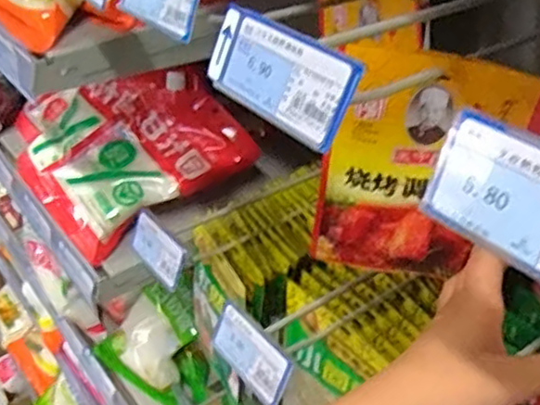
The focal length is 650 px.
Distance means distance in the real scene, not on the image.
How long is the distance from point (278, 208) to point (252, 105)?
39.1 cm

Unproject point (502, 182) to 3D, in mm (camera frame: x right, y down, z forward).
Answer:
(78, -7, 222)

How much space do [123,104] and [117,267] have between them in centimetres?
20.3

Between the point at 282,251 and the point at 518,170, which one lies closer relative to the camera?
the point at 518,170

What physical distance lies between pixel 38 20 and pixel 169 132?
0.23 m

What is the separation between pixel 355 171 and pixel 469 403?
15.1 centimetres

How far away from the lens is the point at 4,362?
1.73 metres

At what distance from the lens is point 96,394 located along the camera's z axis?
1204 millimetres

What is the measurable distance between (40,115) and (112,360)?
364mm

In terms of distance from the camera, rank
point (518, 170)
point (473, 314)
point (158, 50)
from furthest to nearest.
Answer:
1. point (158, 50)
2. point (473, 314)
3. point (518, 170)

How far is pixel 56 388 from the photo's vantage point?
5.054 feet

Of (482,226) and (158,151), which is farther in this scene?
(158,151)

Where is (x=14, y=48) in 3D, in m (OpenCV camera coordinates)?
(-0.233, -0.140, 0.579)

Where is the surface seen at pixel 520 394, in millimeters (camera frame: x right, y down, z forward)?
(123, 94, 335)

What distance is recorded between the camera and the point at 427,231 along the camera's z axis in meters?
0.43

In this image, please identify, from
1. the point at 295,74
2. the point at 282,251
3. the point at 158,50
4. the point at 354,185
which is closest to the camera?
the point at 295,74

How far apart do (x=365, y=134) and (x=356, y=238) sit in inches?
3.35

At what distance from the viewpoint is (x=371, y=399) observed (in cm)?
34.6

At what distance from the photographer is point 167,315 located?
87.0 cm

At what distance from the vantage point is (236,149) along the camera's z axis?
0.75 m

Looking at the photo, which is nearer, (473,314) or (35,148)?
(473,314)

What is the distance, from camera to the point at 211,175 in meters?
0.74

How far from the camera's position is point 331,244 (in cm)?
46.3
